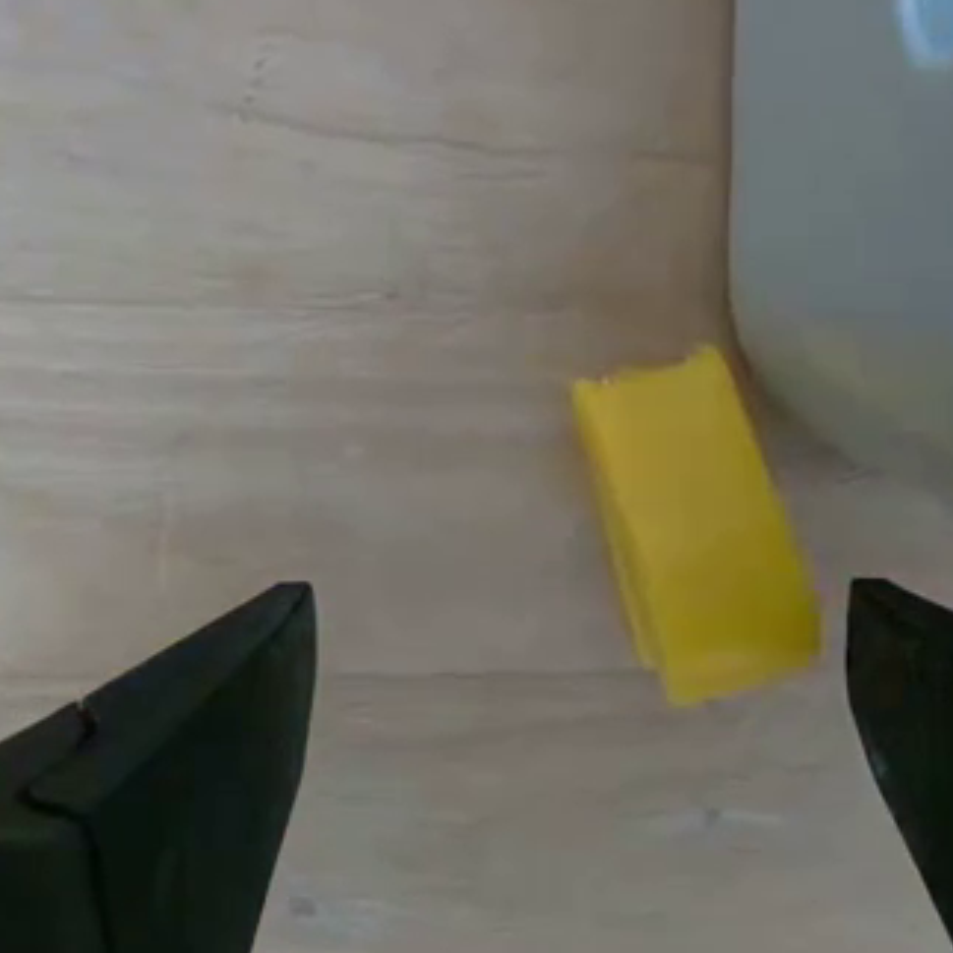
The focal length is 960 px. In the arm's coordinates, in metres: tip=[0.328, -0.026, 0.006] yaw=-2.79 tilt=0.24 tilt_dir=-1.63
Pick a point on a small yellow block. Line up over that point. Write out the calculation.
Small yellow block: pixel (691, 529)
Going straight down, the gripper lands at: (552, 578)
Error right in the image ≈ 0.012 m
Error up in the image ≈ 0.010 m
Image right, in the arm's axes = (cos(yaw), sin(yaw)) = (cos(-2.79), sin(-2.79)) = (-0.939, -0.344)
Image up, in the arm's axes = (-sin(yaw), cos(yaw)) = (0.344, -0.939)
Move = error right × image right + error up × image up = 0.012 × (-0.939, -0.344) + 0.010 × (0.344, -0.939) = (-0.008, -0.014) m
New position = tip + move = (0.328, -0.026) + (-0.008, -0.014) = (0.320, -0.040) m
Length of the move = √((-0.008)² + (-0.014)²) = 0.016 m
Already lined up (within 0.02 m)? 0.016 < 0.02, so yes
